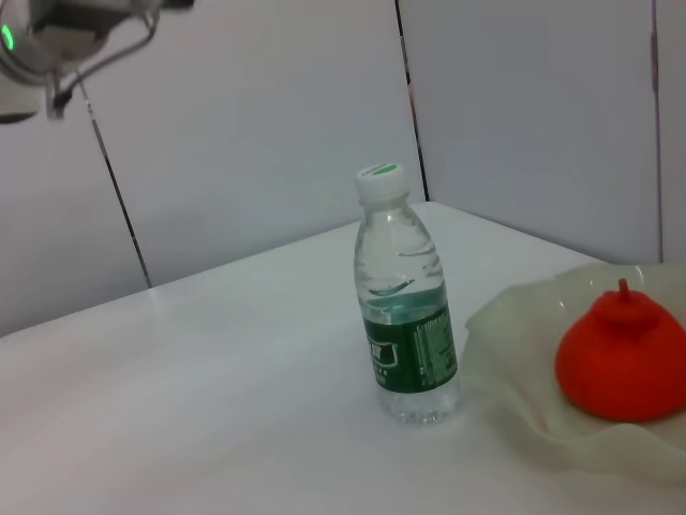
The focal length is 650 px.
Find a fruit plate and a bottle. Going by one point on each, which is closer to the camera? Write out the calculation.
Fruit plate: pixel (518, 332), depth: about 48.4 cm
Bottle: pixel (399, 270), depth: about 41.8 cm
Compare the depths: 41.8 < 48.4
Closer to the camera: bottle
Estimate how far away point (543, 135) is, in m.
0.686
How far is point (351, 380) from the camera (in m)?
0.538
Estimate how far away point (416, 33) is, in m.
0.853
